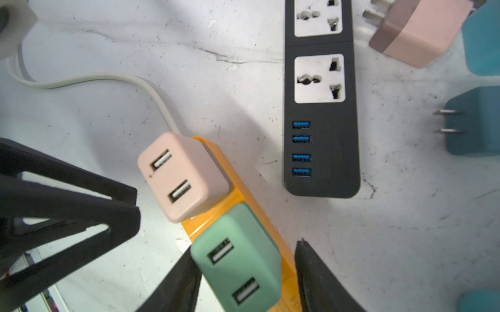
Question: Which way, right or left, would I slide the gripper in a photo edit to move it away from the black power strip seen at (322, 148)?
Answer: left

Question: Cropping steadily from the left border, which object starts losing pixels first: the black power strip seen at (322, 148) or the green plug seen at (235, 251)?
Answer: the green plug

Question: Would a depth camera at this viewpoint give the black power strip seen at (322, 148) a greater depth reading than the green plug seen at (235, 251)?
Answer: yes

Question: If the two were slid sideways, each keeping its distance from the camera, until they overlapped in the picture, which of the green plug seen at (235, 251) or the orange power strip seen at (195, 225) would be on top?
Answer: the green plug

